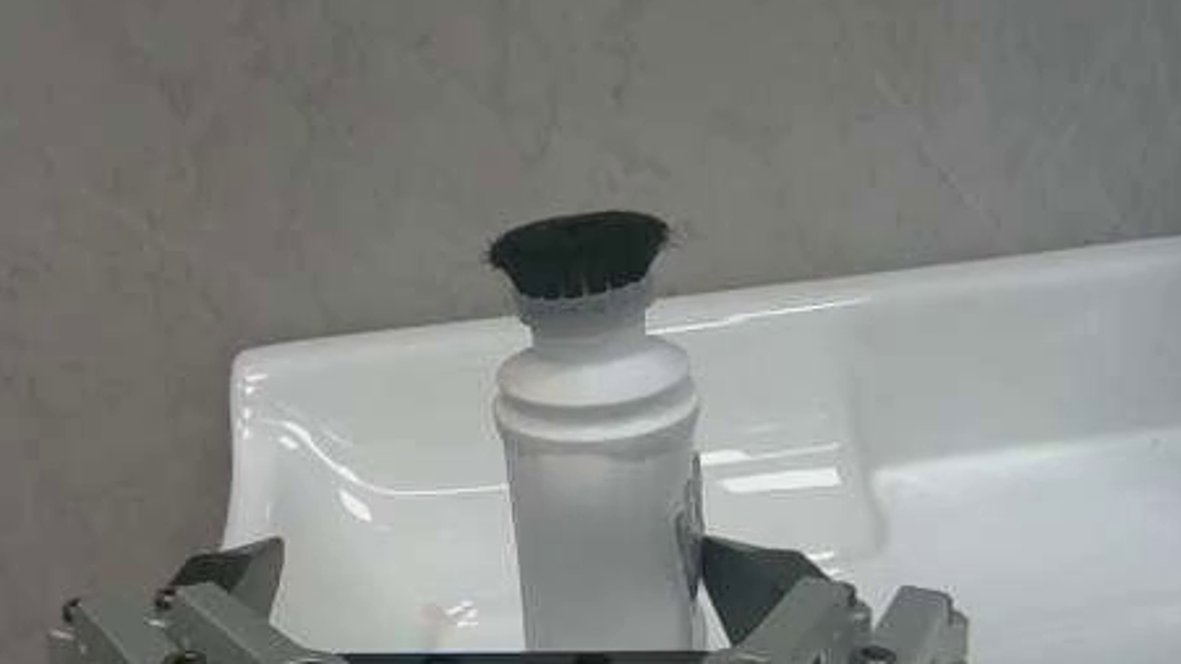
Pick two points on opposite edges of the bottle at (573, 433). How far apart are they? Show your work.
True span ≈ 3.5 cm
Edge pixels: (503, 436), (694, 429)
Apparent span = √((694 − 503)² + (436 − 429)²) = 191 px
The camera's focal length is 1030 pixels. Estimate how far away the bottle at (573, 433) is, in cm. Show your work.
Distance from the camera = focal length × true span ÷ apparent span = 1030 × 3.5 ÷ 191 = 18.9 cm
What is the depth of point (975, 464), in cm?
37.5
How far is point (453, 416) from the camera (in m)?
0.363
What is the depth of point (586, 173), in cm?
36.6
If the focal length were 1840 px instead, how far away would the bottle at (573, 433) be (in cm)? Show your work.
Distance from the camera = focal length × true span ÷ apparent span = 1840 × 3.5 ÷ 191 = 33.7 cm
